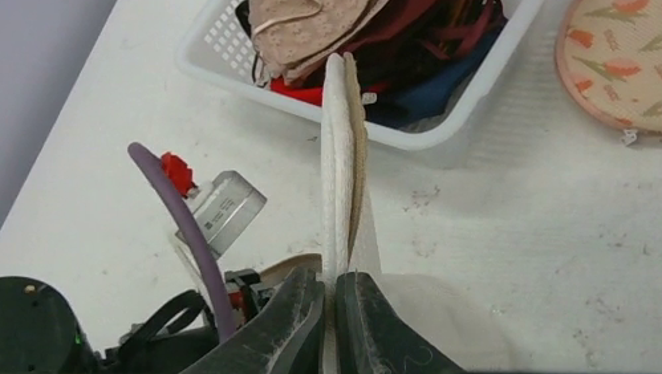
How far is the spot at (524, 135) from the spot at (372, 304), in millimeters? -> 445
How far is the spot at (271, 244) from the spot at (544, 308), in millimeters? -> 267
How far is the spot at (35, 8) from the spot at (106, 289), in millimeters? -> 480
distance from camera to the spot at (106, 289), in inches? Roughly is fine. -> 25
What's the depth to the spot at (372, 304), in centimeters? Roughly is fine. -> 11
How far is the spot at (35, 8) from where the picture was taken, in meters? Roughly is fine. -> 0.87
